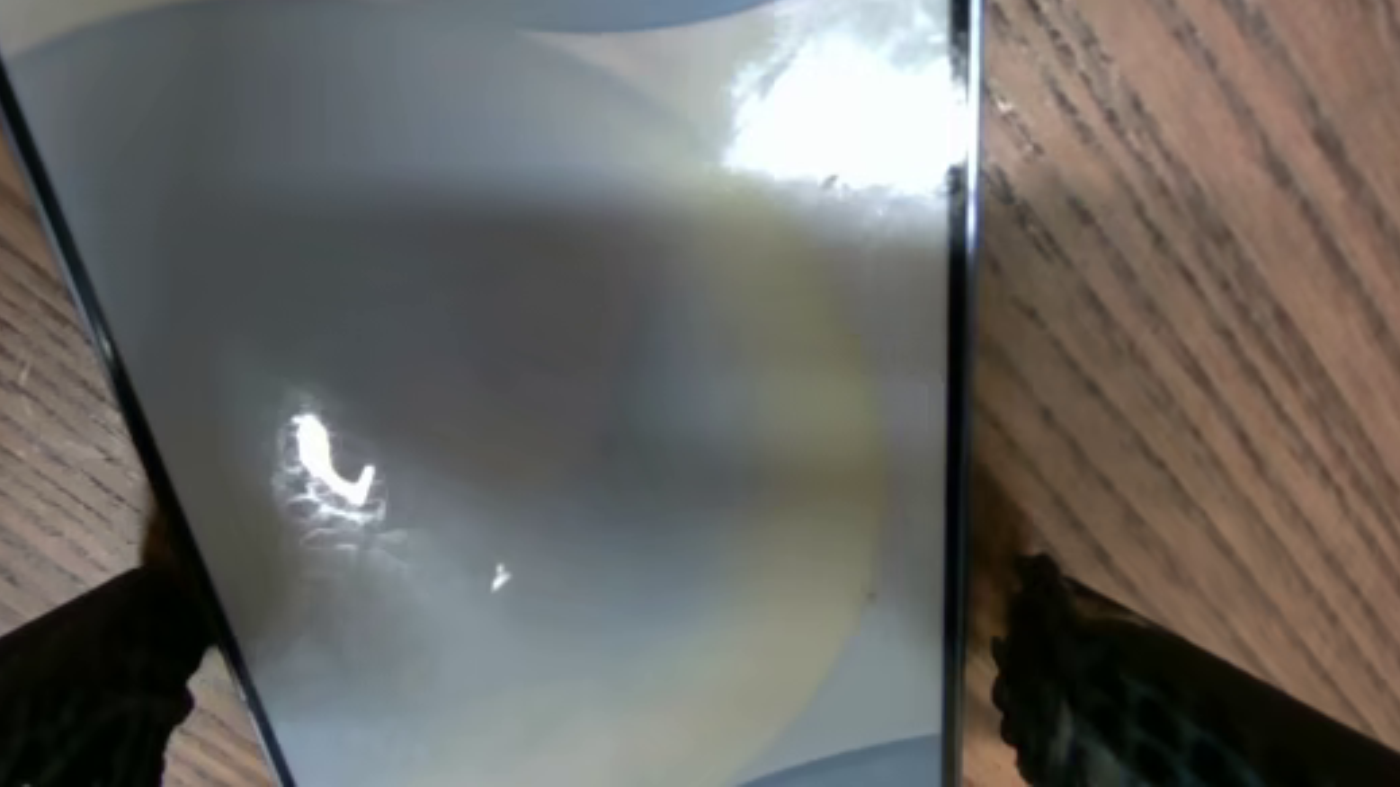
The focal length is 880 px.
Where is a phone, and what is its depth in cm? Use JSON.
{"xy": [484, 90], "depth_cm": 7.4}
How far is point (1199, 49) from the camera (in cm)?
7.6
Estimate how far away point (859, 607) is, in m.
0.097
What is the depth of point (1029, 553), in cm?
9.6
